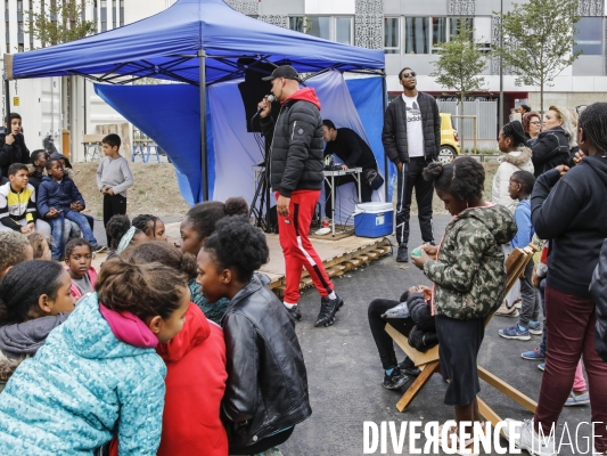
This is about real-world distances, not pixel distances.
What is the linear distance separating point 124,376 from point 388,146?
6.25m

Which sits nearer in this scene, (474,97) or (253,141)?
(253,141)

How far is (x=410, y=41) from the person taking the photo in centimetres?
3252

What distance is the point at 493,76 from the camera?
31782mm

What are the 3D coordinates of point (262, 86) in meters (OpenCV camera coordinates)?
(-0.56, -1.95, 9.23)

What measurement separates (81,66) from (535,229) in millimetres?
5266

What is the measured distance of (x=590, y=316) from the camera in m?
3.23

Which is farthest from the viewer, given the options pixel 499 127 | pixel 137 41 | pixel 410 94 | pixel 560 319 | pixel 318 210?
pixel 499 127

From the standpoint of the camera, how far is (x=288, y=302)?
557 centimetres

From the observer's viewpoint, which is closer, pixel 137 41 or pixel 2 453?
pixel 2 453

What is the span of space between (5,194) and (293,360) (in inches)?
242

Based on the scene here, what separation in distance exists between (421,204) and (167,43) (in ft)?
11.3

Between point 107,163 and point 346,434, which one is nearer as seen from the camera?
point 346,434

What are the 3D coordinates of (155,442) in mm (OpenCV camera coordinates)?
(-464, 673, 2108)

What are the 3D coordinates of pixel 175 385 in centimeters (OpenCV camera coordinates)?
(-43, 53, 226)

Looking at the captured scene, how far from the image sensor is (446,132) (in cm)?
1910

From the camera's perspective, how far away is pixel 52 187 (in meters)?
8.26

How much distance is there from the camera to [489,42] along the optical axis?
3157 cm

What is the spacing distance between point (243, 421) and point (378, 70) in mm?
7226

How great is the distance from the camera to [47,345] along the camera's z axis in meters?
2.06

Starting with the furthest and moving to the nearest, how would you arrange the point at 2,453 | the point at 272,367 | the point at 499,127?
the point at 499,127, the point at 272,367, the point at 2,453

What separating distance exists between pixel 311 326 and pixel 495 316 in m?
1.74

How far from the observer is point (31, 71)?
7169 millimetres
